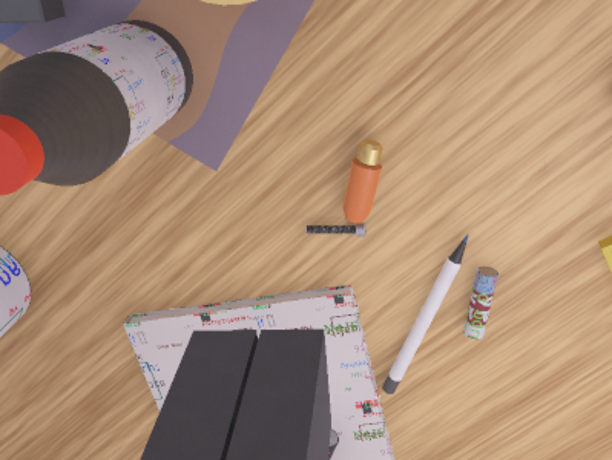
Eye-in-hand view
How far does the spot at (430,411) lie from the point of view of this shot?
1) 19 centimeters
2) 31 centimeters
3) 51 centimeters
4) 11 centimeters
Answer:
3
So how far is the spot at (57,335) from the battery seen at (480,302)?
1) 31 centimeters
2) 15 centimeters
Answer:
1
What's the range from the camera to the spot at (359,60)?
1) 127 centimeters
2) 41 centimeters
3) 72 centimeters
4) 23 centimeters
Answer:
2
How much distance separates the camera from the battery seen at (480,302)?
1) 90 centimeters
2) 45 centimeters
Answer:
2
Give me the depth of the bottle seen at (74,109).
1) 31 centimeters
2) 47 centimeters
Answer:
1
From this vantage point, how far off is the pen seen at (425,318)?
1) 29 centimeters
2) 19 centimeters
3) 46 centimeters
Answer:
3
